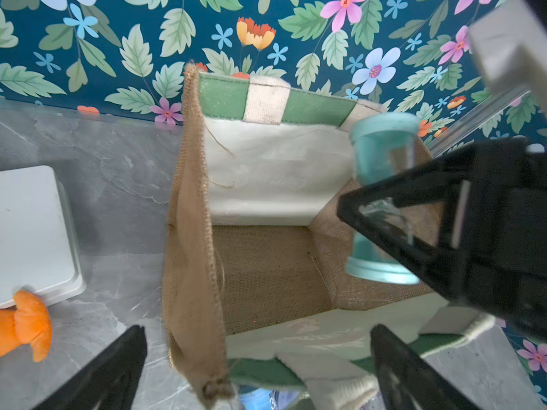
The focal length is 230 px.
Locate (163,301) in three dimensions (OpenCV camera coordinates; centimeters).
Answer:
(-13.3, 10.8, 26.8)

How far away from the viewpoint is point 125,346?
0.077 meters

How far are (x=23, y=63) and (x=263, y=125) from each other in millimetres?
376

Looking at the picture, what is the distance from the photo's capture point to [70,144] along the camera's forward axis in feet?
1.088

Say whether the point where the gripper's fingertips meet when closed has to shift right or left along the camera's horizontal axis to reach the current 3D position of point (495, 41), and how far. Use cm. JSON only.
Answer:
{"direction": "right", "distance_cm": 11.1}

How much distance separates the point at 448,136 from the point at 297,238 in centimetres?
55.1

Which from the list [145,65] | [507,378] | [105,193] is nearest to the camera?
[105,193]

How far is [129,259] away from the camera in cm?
29.5

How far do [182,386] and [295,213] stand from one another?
0.268 m

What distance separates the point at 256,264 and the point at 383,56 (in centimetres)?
42.2

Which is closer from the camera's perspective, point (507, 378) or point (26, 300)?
point (26, 300)

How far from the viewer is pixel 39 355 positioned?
19.7cm

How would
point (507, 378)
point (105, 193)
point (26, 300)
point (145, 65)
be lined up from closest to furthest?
point (26, 300) → point (105, 193) → point (145, 65) → point (507, 378)

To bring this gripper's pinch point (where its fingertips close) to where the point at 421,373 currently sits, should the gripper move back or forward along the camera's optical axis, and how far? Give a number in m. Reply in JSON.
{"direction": "back", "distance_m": 0.025}

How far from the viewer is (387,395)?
8.6cm

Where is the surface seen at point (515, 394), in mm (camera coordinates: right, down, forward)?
(460, 338, 459)

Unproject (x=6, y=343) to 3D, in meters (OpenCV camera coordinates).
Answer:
(-0.239, 0.116, 0.191)

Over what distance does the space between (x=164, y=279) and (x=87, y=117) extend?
0.303m

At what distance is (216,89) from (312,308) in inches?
12.63

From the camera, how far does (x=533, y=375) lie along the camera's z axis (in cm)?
54.1

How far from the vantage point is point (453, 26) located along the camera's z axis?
0.420 m

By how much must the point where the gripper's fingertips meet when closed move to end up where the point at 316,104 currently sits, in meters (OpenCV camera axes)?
(0.045, -0.140, 0.124)

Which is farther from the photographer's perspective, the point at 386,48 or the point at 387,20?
the point at 386,48

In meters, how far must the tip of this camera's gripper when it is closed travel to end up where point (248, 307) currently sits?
0.246

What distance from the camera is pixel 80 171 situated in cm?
32.0

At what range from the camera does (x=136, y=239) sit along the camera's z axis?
310mm

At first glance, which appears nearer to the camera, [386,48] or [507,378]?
[386,48]
